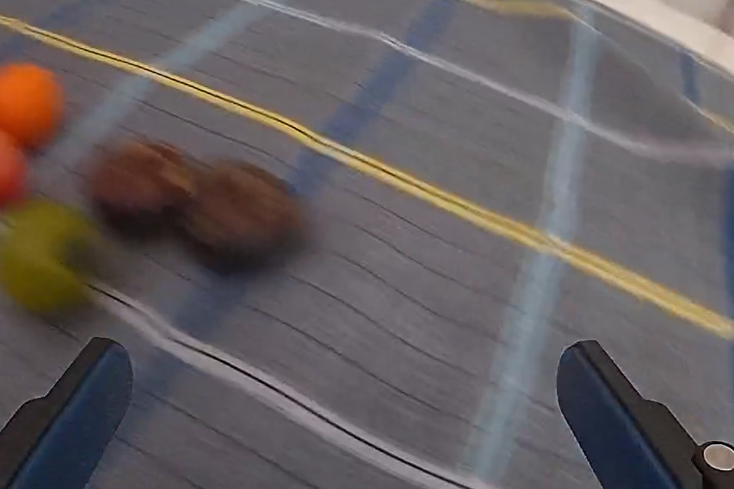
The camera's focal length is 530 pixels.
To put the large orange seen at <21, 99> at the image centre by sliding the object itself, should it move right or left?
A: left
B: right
B

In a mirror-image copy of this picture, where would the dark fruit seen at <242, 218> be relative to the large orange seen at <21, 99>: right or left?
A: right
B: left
B

